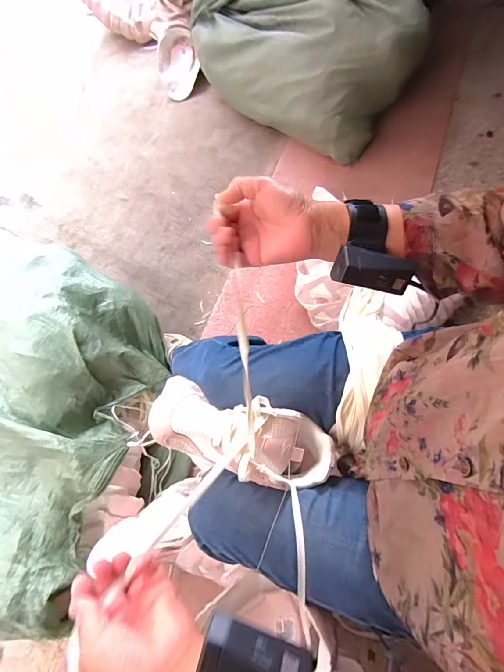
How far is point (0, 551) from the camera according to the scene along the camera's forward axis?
2.322ft

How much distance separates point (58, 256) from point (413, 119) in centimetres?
119.3

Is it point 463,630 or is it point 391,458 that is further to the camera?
point 391,458

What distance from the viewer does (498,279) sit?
11.15 inches

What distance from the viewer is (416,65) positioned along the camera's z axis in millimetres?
965

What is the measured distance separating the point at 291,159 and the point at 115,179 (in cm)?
64.3

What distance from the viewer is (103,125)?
51.55 inches

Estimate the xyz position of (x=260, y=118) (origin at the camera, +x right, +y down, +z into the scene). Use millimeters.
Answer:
(30, -742, 1069)

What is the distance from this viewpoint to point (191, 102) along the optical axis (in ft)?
4.11

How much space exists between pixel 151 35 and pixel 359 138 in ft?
3.35

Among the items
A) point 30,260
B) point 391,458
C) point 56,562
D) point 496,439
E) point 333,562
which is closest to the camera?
point 496,439

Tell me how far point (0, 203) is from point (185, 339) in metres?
0.95

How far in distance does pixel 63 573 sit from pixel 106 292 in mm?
534

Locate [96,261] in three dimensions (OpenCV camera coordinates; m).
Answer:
(-0.499, -0.255, 1.124)

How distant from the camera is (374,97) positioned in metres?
0.96

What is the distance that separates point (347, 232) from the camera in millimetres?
299

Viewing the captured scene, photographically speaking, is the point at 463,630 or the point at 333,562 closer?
the point at 463,630

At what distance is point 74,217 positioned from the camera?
47.15 inches

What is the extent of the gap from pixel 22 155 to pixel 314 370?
1548mm

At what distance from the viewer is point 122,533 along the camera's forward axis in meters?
0.73

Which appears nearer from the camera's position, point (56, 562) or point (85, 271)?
point (56, 562)

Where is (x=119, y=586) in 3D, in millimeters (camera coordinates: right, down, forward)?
(-111, 210, 335)

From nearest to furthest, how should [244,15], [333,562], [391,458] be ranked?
[391,458]
[333,562]
[244,15]
